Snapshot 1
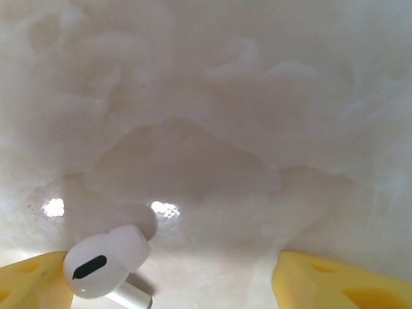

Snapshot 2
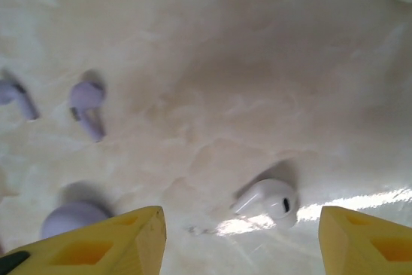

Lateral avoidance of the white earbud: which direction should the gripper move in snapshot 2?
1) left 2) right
1

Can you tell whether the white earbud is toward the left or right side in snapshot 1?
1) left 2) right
1

